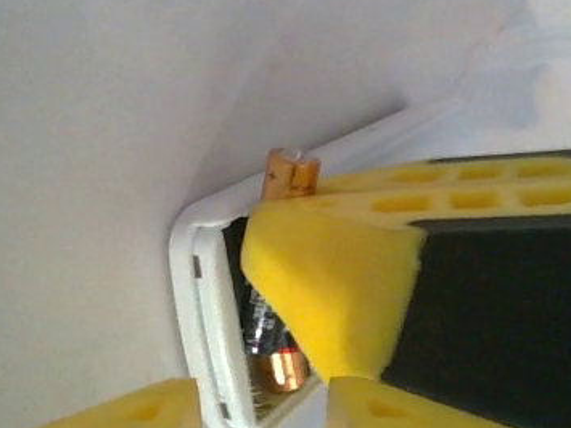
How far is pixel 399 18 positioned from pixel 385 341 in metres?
0.14

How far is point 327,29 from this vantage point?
176 millimetres

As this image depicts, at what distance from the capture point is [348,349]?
10.5 centimetres

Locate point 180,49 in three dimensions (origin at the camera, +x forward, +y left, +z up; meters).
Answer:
(0.129, 0.022, 0.034)

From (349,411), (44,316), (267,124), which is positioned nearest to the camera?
(349,411)

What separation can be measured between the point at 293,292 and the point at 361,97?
0.10 metres

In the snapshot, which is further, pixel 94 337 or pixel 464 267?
pixel 94 337

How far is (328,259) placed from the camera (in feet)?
0.35

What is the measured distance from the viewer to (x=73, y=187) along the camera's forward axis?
10.9 cm

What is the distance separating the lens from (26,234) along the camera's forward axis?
10.2cm

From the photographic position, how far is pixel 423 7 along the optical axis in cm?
23.1

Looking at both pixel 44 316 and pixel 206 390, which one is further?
pixel 206 390

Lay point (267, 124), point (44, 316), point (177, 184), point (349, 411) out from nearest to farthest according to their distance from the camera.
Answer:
point (349, 411) → point (44, 316) → point (177, 184) → point (267, 124)

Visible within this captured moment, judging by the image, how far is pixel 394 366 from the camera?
101 millimetres

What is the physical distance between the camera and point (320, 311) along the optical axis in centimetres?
11.0

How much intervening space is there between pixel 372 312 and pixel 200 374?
0.05 meters

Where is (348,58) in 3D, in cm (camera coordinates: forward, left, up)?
(18.7, -1.9, 4.6)

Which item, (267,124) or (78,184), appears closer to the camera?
(78,184)

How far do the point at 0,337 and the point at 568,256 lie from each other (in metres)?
0.09

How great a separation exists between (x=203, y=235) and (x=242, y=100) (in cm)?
3.6

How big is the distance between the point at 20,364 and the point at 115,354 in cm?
2.0

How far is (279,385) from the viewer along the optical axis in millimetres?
150

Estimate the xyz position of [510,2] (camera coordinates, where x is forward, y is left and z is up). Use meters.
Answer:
(0.326, -0.116, 0.110)
